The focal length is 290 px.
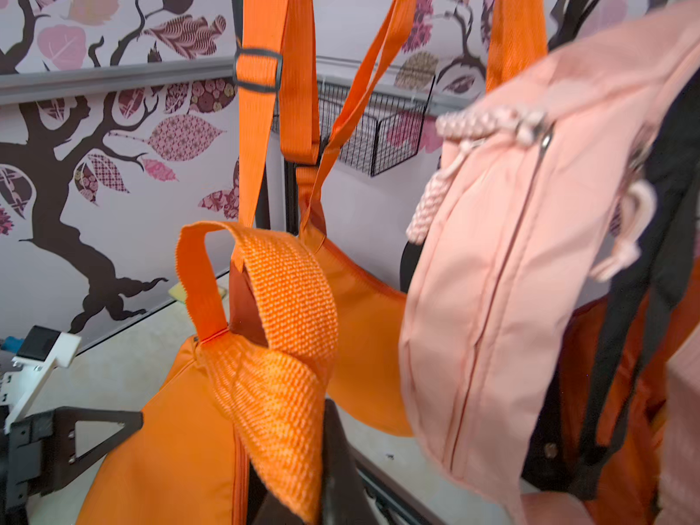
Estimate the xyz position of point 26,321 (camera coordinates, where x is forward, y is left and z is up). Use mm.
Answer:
(486, 608, -105)

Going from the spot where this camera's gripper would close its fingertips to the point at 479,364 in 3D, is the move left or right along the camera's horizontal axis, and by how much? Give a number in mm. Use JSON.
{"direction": "right", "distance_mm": 92}

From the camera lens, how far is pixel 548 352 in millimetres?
181

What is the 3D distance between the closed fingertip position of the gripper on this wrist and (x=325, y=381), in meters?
0.02

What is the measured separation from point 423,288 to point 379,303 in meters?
0.20

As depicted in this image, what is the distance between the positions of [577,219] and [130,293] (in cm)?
77.6

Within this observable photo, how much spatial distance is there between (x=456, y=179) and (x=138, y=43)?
0.57m

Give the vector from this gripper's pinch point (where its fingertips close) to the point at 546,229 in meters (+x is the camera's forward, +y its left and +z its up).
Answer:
(0.069, -0.111, 0.064)

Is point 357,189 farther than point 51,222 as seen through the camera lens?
Yes

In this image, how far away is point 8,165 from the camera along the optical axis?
0.38 meters

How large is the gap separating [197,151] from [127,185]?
15.6 cm

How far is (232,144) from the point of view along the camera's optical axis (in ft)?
2.20

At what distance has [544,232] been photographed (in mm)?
166

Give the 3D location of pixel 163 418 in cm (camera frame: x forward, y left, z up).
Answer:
(31.6, 21.2, -16.5)

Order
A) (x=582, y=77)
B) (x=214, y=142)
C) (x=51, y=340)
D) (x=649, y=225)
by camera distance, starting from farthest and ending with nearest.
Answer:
(x=214, y=142)
(x=51, y=340)
(x=649, y=225)
(x=582, y=77)

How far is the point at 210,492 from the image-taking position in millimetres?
281

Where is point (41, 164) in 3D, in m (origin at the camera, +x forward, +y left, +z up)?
(0.413, 0.497, 0.146)

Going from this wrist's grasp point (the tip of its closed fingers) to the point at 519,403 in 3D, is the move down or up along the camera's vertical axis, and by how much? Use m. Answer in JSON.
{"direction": "down", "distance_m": 0.032}

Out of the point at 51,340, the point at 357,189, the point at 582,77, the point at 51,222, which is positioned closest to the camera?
the point at 582,77

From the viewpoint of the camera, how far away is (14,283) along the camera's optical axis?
451 millimetres

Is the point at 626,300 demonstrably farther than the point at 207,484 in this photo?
No

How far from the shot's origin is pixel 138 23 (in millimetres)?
434

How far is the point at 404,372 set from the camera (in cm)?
23.0

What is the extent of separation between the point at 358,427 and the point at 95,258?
0.59 m

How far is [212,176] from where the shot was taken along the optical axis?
664 millimetres

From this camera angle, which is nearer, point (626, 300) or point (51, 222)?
point (626, 300)

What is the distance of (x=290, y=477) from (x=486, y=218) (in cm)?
16.4
